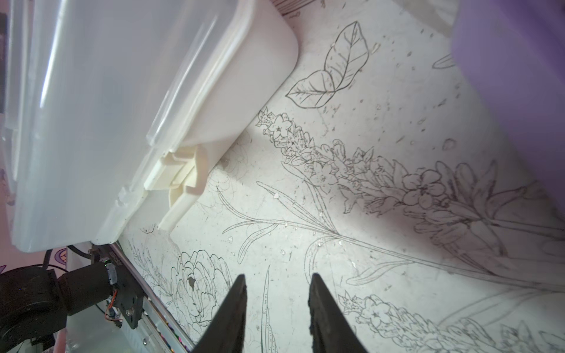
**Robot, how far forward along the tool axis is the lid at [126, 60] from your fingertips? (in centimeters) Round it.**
About 4 cm

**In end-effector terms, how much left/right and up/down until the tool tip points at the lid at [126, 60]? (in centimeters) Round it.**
Left 7 cm, up 9 cm

